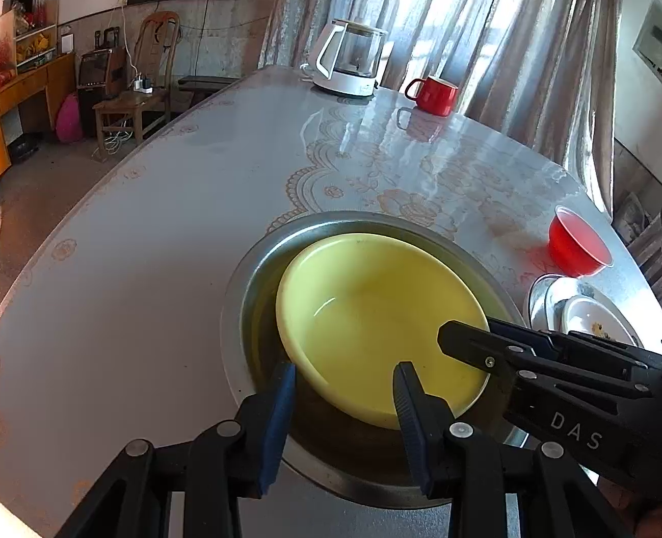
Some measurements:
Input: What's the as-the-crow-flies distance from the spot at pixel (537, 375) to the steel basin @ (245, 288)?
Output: Estimated: 5.2 inches.
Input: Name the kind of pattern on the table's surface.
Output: Faint floral and scroll pattern
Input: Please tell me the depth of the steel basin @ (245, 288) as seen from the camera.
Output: I'd estimate 5.8 inches.
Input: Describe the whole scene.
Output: A yellow bowl sits inside a large metal basin on a table, with black gripper jaws in the foreground. A glass kettle, a red mug, a red bowl and some dishes are also on the table. Behind it are curtains, a wooden chair and some wooden furniture.
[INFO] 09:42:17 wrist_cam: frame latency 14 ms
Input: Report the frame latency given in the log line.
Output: The frame latency is 14 ms.
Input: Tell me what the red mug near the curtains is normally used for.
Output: It is normally used for drinking beverages such as tea or coffee.
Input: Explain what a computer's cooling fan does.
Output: It moves air through the computer to carry heat away from its parts.
